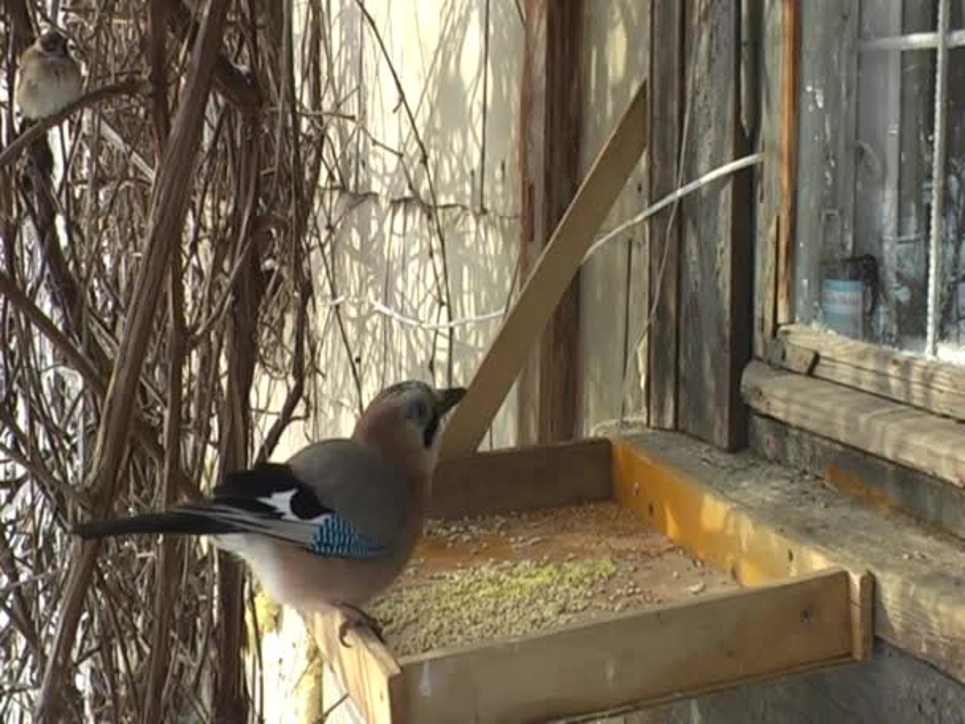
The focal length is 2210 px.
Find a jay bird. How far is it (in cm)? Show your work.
Location: (326, 508)
Endpoints: (81, 537), (437, 458)
Span in pixels = √((437 − 81)² + (537 − 458)²) = 365 px
Actual span ≈ 26.9 cm
Distance = focal length × actual span ÷ span in pixels = 2210 × 26.9 ÷ 365 = 162.9 cm
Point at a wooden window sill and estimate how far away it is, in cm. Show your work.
Location: (859, 421)
Endpoints: (742, 380), (964, 458)
Span in pixels = √((964 − 742)² + (458 − 380)²) = 235 px
Actual span ≈ 17.8 cm
Distance = focal length × actual span ÷ span in pixels = 2210 × 17.8 ÷ 235 = 167.4 cm
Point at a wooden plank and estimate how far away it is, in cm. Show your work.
Location: (546, 280)
Endpoints: (445, 458), (645, 83)
Span in pixels = √((645 − 445)² + (458 − 83)²) = 425 px
Actual span ≈ 37.3 cm
Distance = focal length × actual span ÷ span in pixels = 2210 × 37.3 ÷ 425 = 194.0 cm
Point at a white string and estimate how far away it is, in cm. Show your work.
Location: (589, 254)
Endpoints: (326, 305), (761, 159)
Span in pixels = √((761 − 326)² + (305 − 159)²) = 459 px
Actual span ≈ 49.3 cm
Distance = focal length × actual span ÷ span in pixels = 2210 × 49.3 ÷ 459 = 237.4 cm
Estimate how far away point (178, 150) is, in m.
1.765
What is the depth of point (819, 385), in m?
1.744
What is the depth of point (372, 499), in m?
1.642
